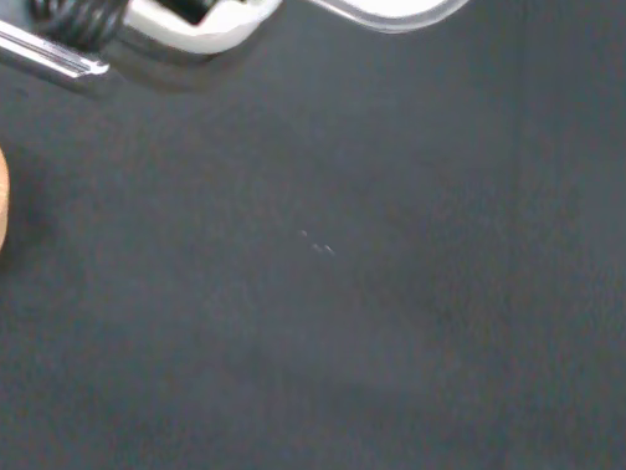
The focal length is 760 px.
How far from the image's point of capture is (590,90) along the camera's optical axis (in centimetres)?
51.0

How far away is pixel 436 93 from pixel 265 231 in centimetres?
16.0

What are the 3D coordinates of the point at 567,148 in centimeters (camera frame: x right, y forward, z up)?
(15.8, 46.8, 5.4)

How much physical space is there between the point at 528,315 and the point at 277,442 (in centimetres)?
15.5

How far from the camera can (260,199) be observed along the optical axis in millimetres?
362

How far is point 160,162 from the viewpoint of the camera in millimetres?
353

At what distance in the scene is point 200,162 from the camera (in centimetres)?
36.1

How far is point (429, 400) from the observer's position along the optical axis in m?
0.34

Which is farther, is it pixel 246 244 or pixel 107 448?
pixel 246 244

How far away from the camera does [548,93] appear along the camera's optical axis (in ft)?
1.61

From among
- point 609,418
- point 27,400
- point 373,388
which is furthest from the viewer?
point 609,418

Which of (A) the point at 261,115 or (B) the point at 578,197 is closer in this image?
(A) the point at 261,115

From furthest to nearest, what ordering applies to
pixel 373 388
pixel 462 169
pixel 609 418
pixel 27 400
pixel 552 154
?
pixel 552 154
pixel 462 169
pixel 609 418
pixel 373 388
pixel 27 400

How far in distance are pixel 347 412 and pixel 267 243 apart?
0.280 ft

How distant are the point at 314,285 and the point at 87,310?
0.10 meters

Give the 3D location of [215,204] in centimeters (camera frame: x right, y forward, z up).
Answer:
(-4.5, 35.1, 1.4)

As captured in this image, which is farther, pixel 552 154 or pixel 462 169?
pixel 552 154

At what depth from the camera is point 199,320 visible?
318 mm

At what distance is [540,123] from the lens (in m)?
0.47

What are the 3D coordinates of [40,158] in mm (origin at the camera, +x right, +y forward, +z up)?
(-115, 331, 32)

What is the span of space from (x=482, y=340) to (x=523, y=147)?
0.14 m

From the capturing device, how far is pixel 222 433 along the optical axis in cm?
29.6
